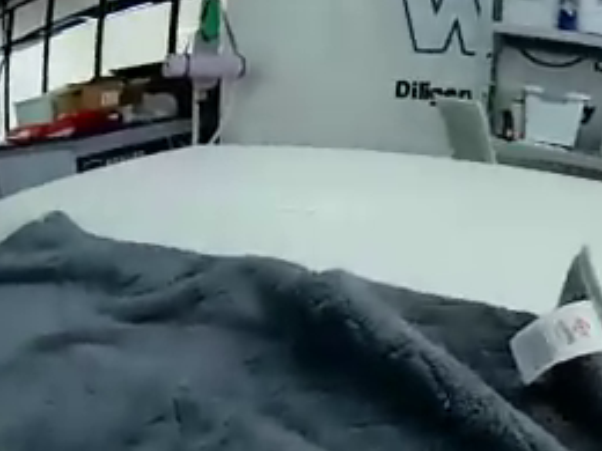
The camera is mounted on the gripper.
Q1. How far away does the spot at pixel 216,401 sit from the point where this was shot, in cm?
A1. 23.0 cm

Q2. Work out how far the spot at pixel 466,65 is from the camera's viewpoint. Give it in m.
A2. 2.527 m

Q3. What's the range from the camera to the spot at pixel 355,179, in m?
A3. 0.826 m

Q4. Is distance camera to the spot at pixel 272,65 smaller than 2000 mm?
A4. no

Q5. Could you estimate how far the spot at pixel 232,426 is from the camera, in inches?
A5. 8.2 in

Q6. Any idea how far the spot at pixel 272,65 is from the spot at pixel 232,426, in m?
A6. 2.886 m

